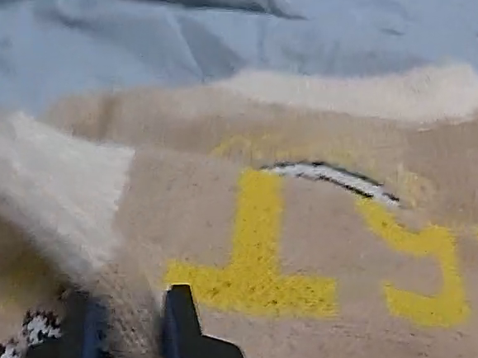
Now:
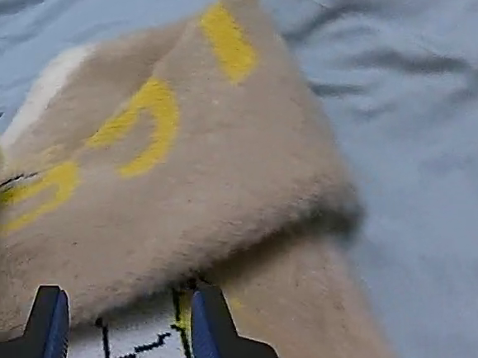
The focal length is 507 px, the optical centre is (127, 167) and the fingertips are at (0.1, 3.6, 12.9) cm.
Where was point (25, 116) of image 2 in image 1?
[404, 101]
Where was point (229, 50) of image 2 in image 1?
out of view
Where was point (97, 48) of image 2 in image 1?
out of view
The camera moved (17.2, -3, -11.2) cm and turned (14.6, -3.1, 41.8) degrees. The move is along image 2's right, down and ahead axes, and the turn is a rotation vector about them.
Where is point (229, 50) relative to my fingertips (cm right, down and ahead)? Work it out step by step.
Same point in image 1: out of view, so can't triangulate
Depth ~ 24.1 cm
Right of the camera ~ 5.0 cm
Down from the camera ~ -5.7 cm
Offset = (right, down, depth) - fingertips = (5.0, -5.7, 24.1) - (0.1, 3.6, 12.9) = (4.9, -9.3, 11.2) cm
Between the fingers? no
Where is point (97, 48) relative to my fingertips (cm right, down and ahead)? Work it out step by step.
Same point in image 1: out of view, so can't triangulate
Depth ~ 32.1 cm
Right of the camera ~ -2.0 cm
Down from the camera ~ -7.7 cm
Offset = (right, down, depth) - fingertips = (-2.0, -7.7, 32.1) - (0.1, 3.6, 12.9) = (-2.1, -11.3, 19.2) cm
Between the fingers? no
